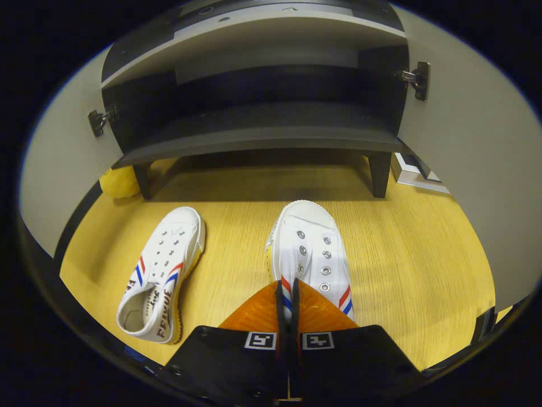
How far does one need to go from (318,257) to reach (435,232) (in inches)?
8.49

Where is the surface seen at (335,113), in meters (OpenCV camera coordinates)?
(0.098, -0.164, 0.241)

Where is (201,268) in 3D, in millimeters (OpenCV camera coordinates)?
(-91, 92, 205)

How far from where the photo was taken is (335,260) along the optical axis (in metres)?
0.150

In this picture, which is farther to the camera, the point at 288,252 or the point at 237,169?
the point at 237,169

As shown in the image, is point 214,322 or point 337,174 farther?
point 337,174

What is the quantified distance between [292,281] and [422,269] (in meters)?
0.184

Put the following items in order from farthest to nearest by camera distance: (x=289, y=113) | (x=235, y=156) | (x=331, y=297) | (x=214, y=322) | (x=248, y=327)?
1. (x=235, y=156)
2. (x=289, y=113)
3. (x=214, y=322)
4. (x=331, y=297)
5. (x=248, y=327)

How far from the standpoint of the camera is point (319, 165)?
331 mm

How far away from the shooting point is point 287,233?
0.157 meters

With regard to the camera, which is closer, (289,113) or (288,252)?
(288,252)

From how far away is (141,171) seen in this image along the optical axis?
285mm

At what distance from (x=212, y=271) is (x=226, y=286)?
0.031 metres

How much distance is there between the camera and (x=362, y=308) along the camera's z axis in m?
0.145

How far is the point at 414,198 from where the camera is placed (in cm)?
24.7

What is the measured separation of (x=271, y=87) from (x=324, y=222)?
0.384 metres

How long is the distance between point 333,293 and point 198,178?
1.069 feet

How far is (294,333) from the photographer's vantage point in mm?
67

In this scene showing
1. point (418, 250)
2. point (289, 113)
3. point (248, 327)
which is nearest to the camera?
point (248, 327)

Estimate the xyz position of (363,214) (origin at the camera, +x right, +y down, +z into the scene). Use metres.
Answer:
(0.135, 0.018, 0.238)

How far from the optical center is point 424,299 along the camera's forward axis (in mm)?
127

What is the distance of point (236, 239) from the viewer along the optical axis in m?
0.233

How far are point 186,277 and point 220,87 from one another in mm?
458
